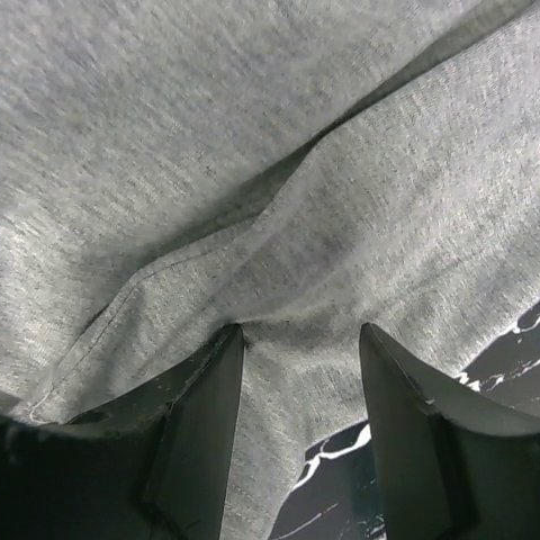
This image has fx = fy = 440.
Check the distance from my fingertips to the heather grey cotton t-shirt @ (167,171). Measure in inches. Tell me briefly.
Roughly 2.6 inches.
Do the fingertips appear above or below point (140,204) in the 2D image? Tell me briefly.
The fingertips appear below point (140,204) in the 2D image.
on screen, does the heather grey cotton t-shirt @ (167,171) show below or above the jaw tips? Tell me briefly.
In the shot, the heather grey cotton t-shirt @ (167,171) is above the jaw tips.
